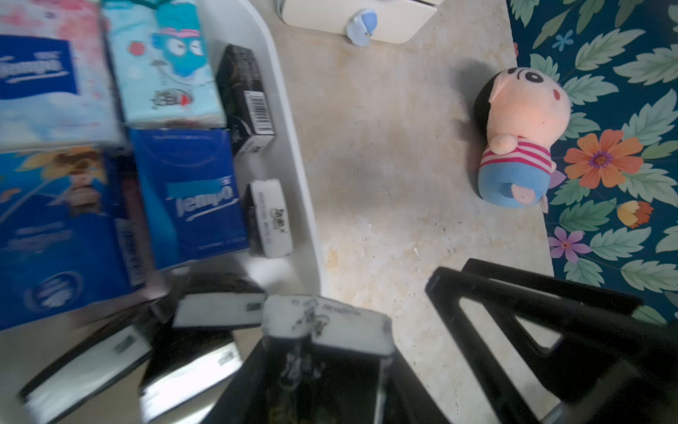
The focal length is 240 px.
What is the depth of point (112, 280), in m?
0.12
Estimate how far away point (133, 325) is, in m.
0.12
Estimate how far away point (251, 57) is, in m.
0.16
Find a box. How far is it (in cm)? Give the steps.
Position in the image: (184, 159)
Edge pixels: (178, 129), (203, 258)
Apparent span = √((203 − 178)² + (258 − 129)²) = 131 px
True span ≈ 7.2 cm
Depth = focal length × true span ÷ apparent span = 240 × 7.2 ÷ 131 = 13.2 cm
